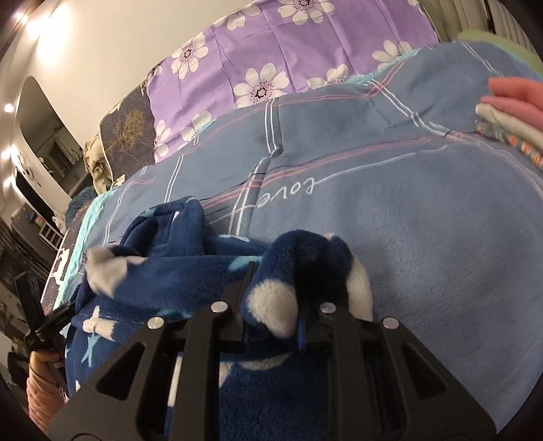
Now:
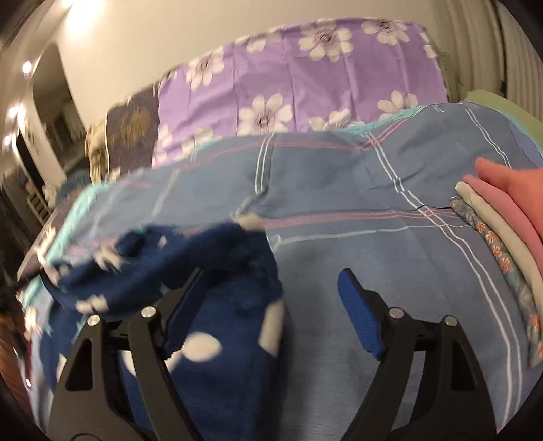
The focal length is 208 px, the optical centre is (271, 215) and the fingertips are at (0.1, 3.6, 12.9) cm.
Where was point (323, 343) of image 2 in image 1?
[404, 283]
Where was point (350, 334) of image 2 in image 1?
[428, 263]
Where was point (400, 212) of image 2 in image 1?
[432, 137]
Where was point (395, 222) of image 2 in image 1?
[430, 144]
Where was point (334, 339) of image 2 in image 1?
[413, 275]
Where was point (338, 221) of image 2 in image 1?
[370, 152]
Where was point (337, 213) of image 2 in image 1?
[364, 147]
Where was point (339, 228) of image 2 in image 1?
[374, 157]
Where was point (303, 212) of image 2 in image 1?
[327, 156]
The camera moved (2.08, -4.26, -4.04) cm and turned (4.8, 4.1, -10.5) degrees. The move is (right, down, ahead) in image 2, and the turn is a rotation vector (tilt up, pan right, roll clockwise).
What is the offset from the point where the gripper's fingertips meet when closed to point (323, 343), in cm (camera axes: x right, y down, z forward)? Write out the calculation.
In image 1: (404, 283)
Lens distortion: too large to triangulate
Estimated depth ≈ 14.6 cm
Right of the camera ≈ 4.4 cm
Down from the camera ≈ 10.7 cm
From the fingertips = (right, down, depth) - fingertips = (4.4, 10.7, 14.6) - (0.1, 3.6, 12.9) = (4.3, 7.1, 1.7) cm
Between the fingers? no
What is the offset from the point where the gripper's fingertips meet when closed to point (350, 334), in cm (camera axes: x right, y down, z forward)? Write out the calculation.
In image 1: (428, 263)
Lens distortion: too large to triangulate
Estimated depth ≈ 14.6 cm
Right of the camera ≈ 6.7 cm
Down from the camera ≈ 10.1 cm
From the fingertips = (right, down, depth) - fingertips = (6.7, 10.1, 14.6) - (0.1, 3.6, 12.9) = (6.6, 6.5, 1.7) cm
Between the fingers? no
